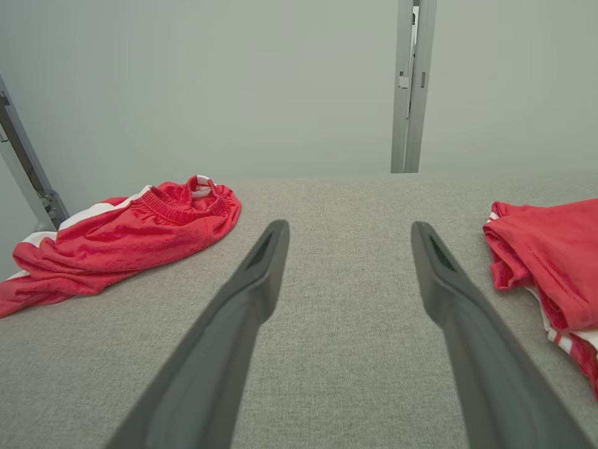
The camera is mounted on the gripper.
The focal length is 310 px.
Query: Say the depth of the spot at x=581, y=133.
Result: 68.8 centimeters
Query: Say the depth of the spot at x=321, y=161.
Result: 82.2 centimeters
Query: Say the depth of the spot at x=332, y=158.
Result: 81.4 centimeters
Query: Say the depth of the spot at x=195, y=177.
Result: 44.2 centimeters
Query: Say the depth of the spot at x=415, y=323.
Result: 23.8 centimeters
